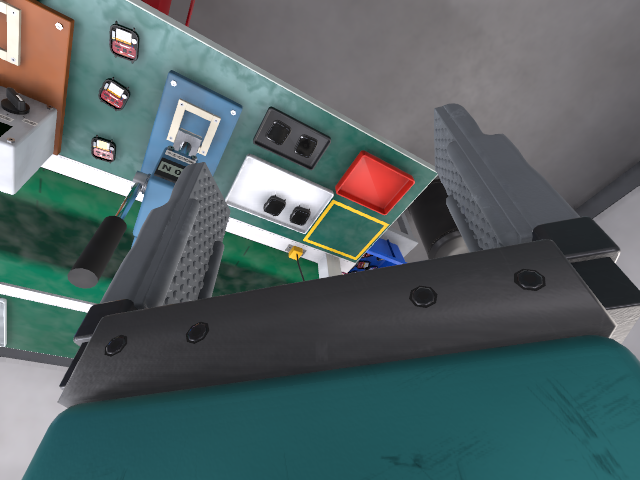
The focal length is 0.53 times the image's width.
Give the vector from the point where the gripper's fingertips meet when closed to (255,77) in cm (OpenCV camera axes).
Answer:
(-10.4, -22.8, 40.7)

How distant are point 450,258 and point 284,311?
33 mm

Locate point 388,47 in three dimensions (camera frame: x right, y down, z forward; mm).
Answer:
(243, -682, 1229)

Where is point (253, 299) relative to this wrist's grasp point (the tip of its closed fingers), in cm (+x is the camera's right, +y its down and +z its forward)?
(-1.4, 4.5, -8.0)

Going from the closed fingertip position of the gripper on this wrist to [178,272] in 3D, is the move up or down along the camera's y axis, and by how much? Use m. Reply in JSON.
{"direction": "down", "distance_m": 0.043}

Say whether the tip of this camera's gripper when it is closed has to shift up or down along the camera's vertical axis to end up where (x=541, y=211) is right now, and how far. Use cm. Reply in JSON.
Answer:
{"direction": "down", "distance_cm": 2.6}

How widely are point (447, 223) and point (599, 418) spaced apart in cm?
147.3

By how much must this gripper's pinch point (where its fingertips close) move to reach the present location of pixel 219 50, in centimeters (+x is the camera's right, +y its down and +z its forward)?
(-15.4, -25.6, 37.8)

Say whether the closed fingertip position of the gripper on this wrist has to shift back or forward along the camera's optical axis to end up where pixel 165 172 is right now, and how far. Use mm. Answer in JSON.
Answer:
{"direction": "forward", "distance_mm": 292}

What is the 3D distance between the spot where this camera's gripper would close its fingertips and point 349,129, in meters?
0.511

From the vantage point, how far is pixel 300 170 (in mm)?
682

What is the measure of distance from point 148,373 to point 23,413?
288.9 centimetres

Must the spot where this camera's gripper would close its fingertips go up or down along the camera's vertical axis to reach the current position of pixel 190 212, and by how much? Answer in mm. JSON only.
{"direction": "down", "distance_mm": 23}

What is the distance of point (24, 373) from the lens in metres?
2.233

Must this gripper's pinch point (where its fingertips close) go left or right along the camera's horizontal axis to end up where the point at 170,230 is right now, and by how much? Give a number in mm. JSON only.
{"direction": "left", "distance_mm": 50}

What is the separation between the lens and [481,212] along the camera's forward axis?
10.0cm

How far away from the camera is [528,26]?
1.216m

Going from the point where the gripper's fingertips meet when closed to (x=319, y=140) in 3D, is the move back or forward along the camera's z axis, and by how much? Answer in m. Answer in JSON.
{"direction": "forward", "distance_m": 0.487}

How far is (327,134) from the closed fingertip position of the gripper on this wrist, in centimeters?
51.0

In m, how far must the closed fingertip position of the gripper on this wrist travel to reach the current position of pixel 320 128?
0.503
